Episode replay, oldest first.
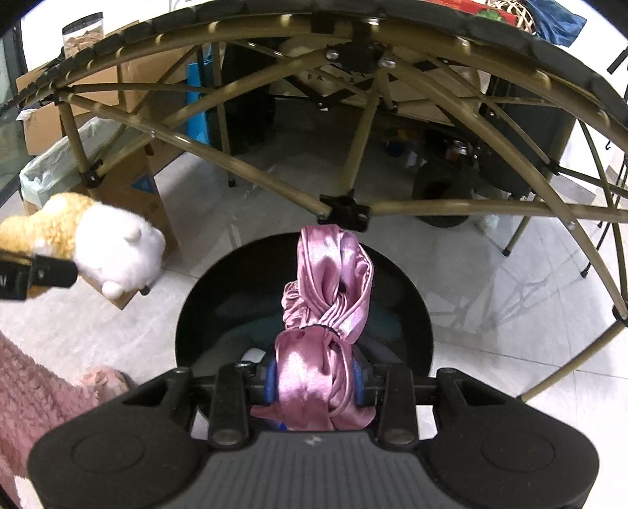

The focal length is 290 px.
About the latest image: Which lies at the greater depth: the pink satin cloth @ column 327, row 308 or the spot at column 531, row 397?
The spot at column 531, row 397.
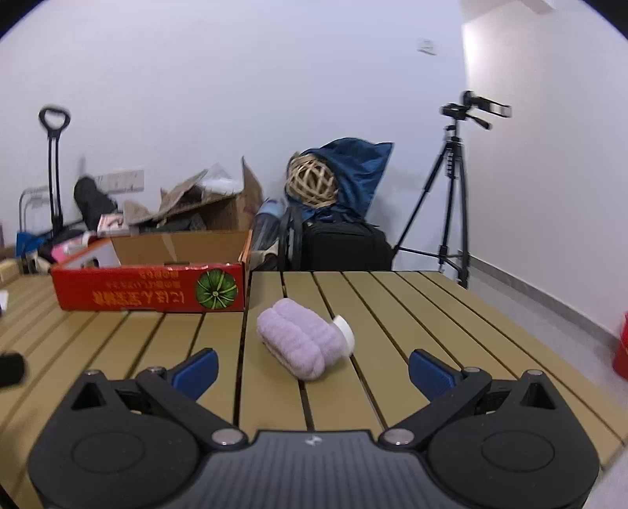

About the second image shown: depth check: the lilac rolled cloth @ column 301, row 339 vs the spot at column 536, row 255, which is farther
The spot at column 536, row 255.
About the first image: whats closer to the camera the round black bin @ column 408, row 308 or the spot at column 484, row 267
The round black bin @ column 408, row 308.
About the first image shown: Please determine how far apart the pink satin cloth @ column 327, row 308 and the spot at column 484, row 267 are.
Approximately 677 millimetres.
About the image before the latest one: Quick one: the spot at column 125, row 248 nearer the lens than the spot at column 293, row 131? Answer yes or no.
Yes.
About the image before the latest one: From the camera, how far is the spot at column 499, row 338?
Approximately 538 millimetres.
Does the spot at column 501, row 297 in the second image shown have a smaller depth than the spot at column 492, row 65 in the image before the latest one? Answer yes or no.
No.
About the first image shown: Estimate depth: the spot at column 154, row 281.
Approximately 599 millimetres.
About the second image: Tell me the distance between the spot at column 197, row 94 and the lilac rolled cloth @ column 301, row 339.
Approximately 1109 millimetres.
